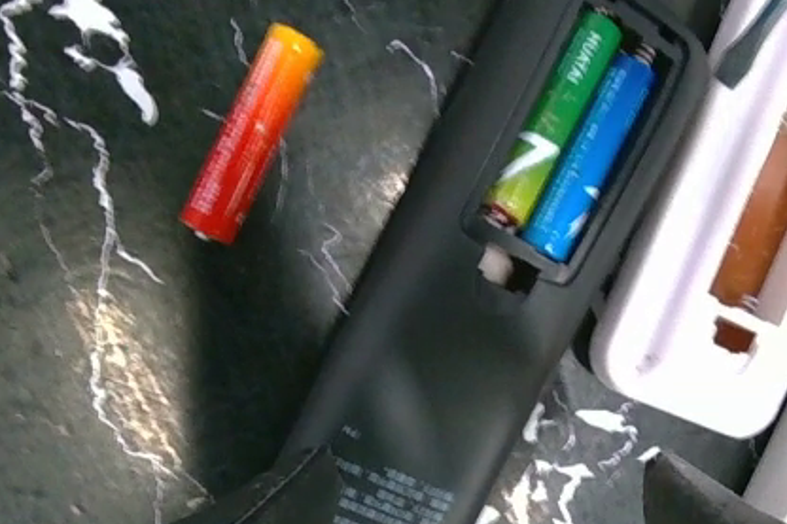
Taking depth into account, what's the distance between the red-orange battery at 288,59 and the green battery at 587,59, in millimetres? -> 58 millimetres
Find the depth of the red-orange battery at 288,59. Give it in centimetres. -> 14.0 centimetres
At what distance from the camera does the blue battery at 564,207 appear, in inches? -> 5.9 inches
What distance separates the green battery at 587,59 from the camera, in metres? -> 0.145 metres
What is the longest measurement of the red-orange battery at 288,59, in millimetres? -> 43 millimetres
